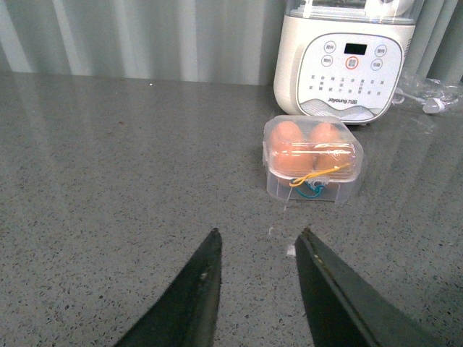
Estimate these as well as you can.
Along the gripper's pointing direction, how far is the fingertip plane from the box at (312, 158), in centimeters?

Approx. 19 cm.

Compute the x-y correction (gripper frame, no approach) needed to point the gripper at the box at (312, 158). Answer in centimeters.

8 cm to the right, then 6 cm down.

